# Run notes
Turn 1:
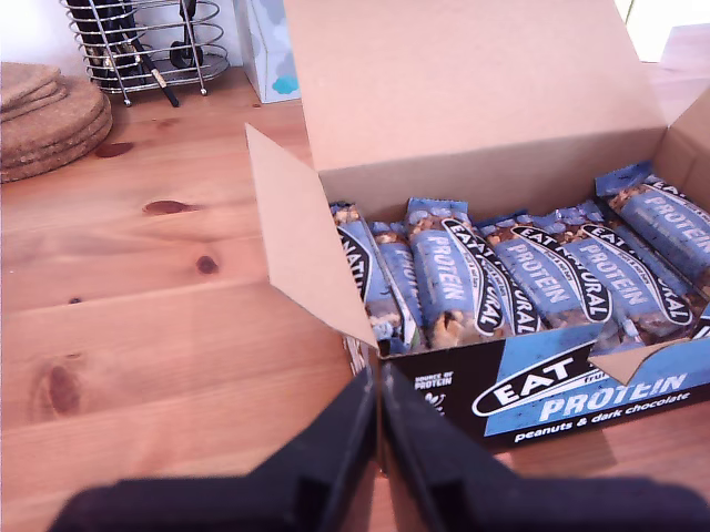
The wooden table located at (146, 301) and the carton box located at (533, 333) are 10 inches apart.
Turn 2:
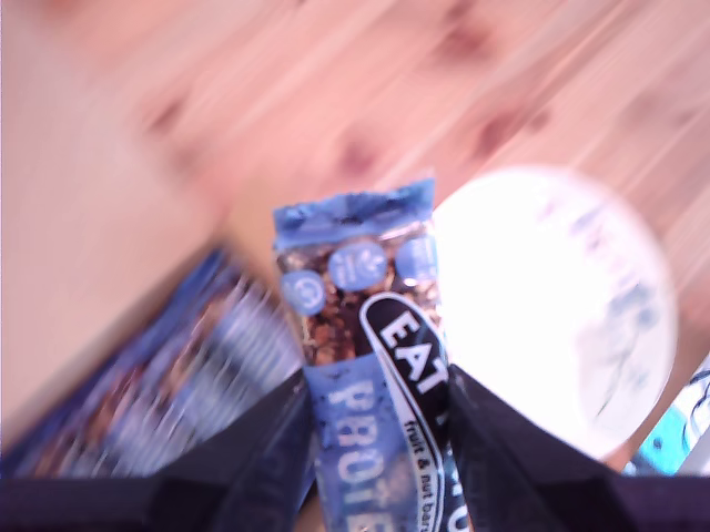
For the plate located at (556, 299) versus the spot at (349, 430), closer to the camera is the spot at (349, 430).
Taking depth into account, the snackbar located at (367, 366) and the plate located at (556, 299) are 12 inches apart.
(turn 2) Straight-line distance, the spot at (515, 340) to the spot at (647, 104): 9 inches.
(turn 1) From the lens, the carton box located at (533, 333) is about 8 inches away.
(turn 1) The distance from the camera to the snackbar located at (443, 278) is 10 inches.
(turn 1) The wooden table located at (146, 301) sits 13 inches from the camera.
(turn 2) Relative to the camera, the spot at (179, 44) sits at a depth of 15 inches.
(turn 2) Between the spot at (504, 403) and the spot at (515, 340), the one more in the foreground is the spot at (504, 403).
